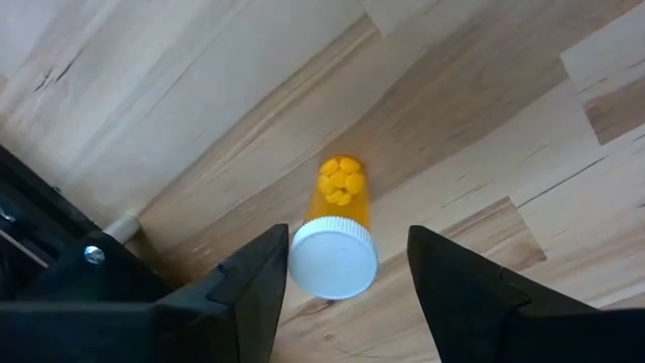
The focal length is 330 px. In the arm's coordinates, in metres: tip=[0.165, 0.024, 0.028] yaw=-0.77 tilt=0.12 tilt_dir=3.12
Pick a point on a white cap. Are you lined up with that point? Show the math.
White cap: at (333, 259)
Going straight down, the gripper lands at: (354, 241)
Error right in the image ≈ -0.006 m
Error up in the image ≈ 0.006 m, after correcting for the viewing angle (in raw pixels, the point is below the landing spot)
Image right, in the arm's axes = (cos(yaw), sin(yaw)) = (cos(-0.77), sin(-0.77)) = (0.718, -0.696)
Image up, in the arm's axes = (-sin(yaw), cos(yaw)) = (0.696, 0.718)
Move = error right × image right + error up × image up = -0.006 × (0.718, -0.696) + 0.006 × (0.696, 0.718) = (0.000, 0.008) m
Goal = tip + move = (0.165, 0.024) + (0.000, 0.008) = (0.165, 0.032) m
Length of the move = √(0.000² + 0.008²) = 0.008 m
Lined up (within 0.02 m)? 0.008 < 0.02, so yes
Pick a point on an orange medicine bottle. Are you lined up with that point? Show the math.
Orange medicine bottle: at (341, 202)
Going straight down, the gripper lands at: (354, 241)
Error right in the image ≈ -0.005 m
Error up in the image ≈ 0.008 m
Image right, in the arm's axes = (cos(yaw), sin(yaw)) = (cos(-0.77), sin(-0.77)) = (0.718, -0.696)
Image up, in the arm's axes = (-sin(yaw), cos(yaw)) = (0.696, 0.718)
Move = error right × image right + error up × image up = -0.005 × (0.718, -0.696) + 0.008 × (0.696, 0.718) = (0.002, 0.009) m
Goal = tip + move = (0.165, 0.024) + (0.002, 0.009) = (0.167, 0.033) m
Length of the move = √(0.002² + 0.009²) = 0.009 m
Lined up (within 0.02 m)? 0.009 < 0.02, so yes
